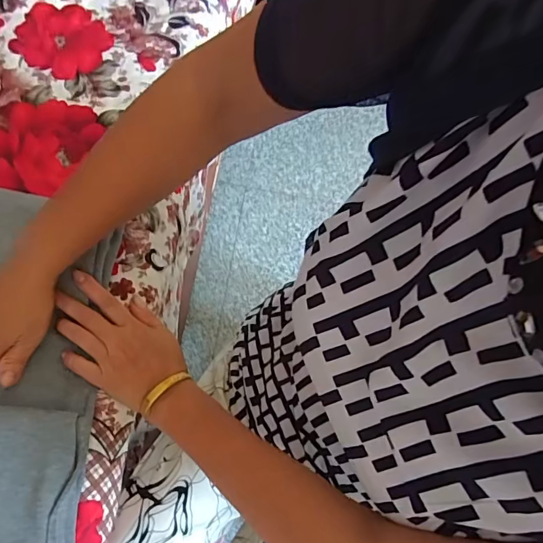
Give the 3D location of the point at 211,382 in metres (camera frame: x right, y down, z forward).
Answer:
(-0.070, 0.129, 0.477)

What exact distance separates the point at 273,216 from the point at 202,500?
764 mm

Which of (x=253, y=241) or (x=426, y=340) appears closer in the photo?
(x=426, y=340)

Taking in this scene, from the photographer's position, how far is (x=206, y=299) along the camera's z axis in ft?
3.115

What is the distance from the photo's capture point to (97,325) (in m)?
0.381

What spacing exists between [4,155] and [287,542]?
48.2 centimetres

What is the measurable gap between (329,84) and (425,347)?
159mm

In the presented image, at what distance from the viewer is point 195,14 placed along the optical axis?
58.6cm

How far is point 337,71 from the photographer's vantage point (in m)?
0.273

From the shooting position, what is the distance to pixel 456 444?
0.731 feet

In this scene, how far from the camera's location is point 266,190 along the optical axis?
1111 mm

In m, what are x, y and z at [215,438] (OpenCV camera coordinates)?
(-0.046, 0.138, 0.334)

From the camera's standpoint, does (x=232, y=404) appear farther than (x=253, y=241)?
No

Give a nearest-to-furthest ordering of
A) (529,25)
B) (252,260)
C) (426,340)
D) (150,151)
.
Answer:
(529,25) → (426,340) → (150,151) → (252,260)

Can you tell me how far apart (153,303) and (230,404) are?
13.5cm

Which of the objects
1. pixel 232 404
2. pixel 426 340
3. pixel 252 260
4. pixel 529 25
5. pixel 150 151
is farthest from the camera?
pixel 252 260

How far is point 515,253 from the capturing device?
204 millimetres

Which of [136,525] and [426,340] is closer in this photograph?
[426,340]

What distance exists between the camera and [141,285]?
1.426ft

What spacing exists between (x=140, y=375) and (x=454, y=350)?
0.874 feet

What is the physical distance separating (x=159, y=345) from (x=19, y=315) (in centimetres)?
13.0

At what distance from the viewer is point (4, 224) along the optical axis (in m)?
0.403

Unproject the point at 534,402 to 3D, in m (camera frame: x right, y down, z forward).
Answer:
(0.108, 0.058, 0.199)
